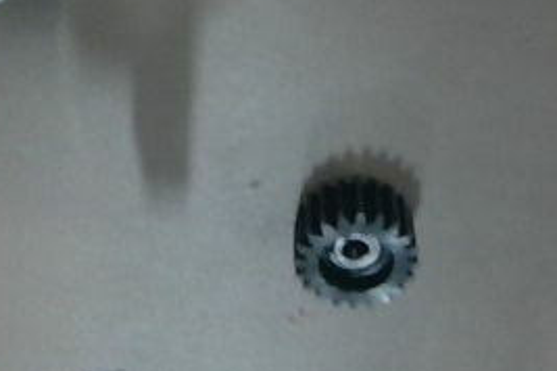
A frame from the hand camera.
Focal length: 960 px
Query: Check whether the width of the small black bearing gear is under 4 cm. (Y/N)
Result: Y
